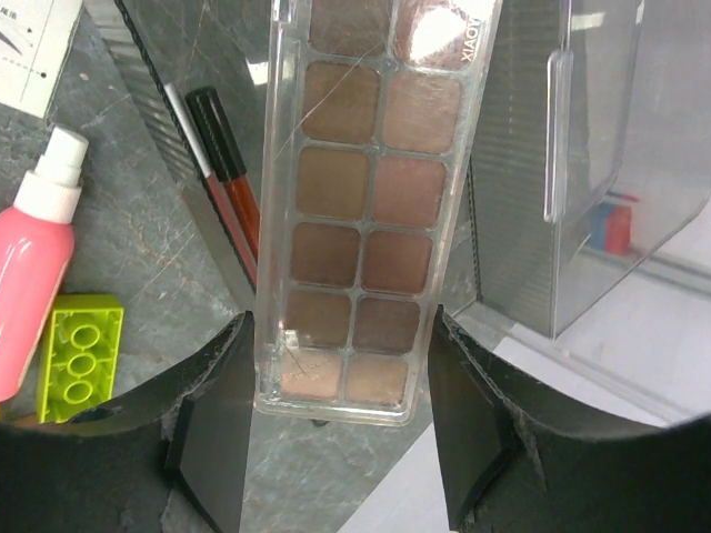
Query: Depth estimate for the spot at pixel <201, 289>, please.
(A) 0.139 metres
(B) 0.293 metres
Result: B
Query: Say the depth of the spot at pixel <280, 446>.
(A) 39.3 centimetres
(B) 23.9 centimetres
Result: A
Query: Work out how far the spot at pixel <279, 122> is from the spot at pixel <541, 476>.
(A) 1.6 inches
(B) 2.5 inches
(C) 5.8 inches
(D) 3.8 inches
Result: D
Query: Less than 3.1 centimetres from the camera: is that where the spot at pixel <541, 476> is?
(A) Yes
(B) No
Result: B
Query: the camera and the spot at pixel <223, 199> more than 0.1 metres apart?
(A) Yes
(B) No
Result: A
